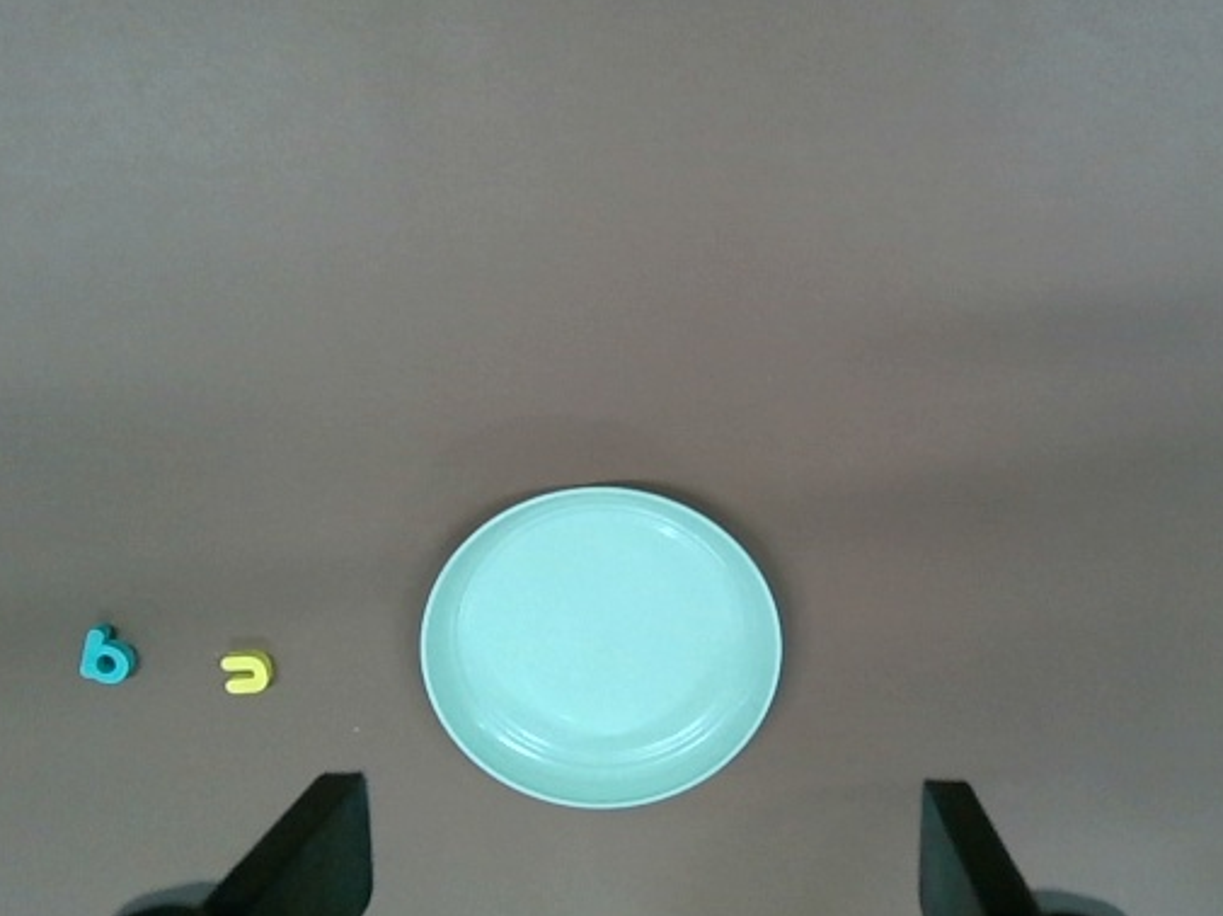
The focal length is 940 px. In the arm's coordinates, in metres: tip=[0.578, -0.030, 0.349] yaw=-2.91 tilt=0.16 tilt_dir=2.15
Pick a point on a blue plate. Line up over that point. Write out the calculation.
Blue plate: pixel (599, 643)
Going straight down, the gripper lands at: (652, 398)
Error right in the image ≈ -0.034 m
Error up in the image ≈ -0.142 m
Image right, in the arm's axes = (cos(yaw), sin(yaw)) = (cos(-2.91), sin(-2.91)) = (-0.973, -0.230)
Image up, in the arm's axes = (-sin(yaw), cos(yaw)) = (0.230, -0.973)
Move = error right · image right + error up · image up = -0.034 · (-0.973, -0.230) + (-0.142) · (0.230, -0.973) = (0.000, 0.146) m
New position = tip + move = (0.578, -0.030) + (0.000, 0.146) = (0.578, 0.116) m
Distance to move = √(0.000² + 0.146²) = 0.146 m
Lined up before the move (within 0.02 m)? 0.146 ≥ 0.02, so no
